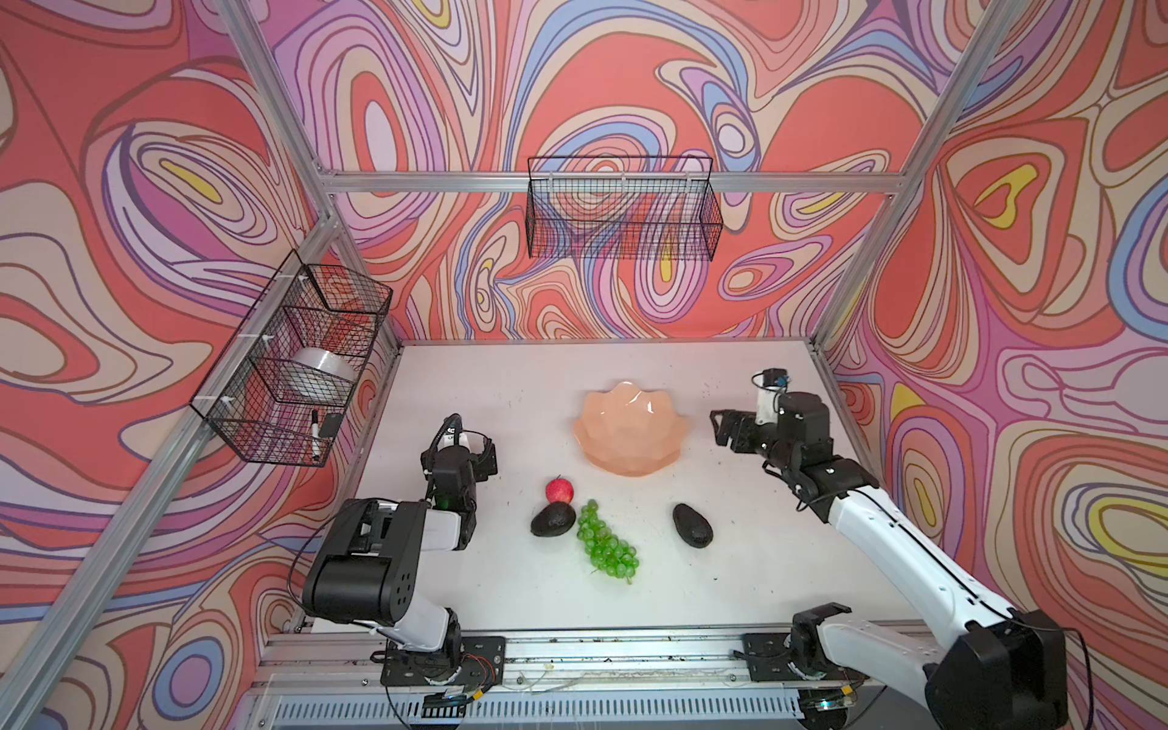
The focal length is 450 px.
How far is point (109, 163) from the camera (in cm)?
52.2
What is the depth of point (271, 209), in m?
0.793
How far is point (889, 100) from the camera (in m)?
0.831
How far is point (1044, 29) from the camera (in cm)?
66.8
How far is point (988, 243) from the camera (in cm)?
75.0
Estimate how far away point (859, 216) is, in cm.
100.7
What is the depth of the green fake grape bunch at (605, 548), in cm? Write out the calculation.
Physical span ~ 14.3 cm
Opposite edges: (578, 521), (632, 575)
Apparent span = sqrt((632 - 578)**2 + (575 - 521)**2) = 76 px
Depth = focal length * physical span / apparent span = 450 * 14.3 / 76 = 84.7 cm
